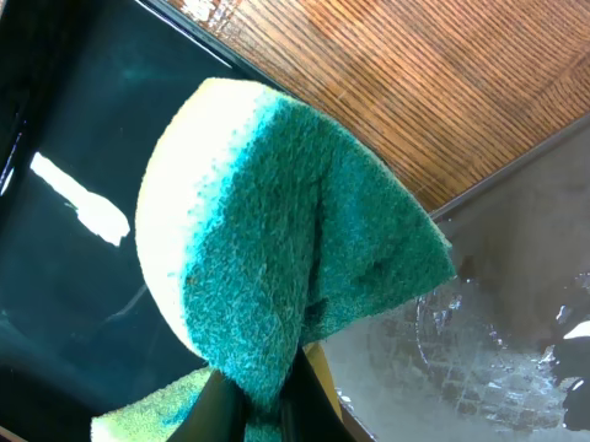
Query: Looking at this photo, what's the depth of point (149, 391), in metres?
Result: 0.265 m
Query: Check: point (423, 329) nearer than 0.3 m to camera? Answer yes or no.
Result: yes
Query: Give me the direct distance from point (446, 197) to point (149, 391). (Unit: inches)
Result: 8.9 in
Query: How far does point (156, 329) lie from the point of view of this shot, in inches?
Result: 9.8 in
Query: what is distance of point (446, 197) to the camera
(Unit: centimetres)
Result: 21.8 cm
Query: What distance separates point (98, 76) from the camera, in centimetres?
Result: 20.2 cm
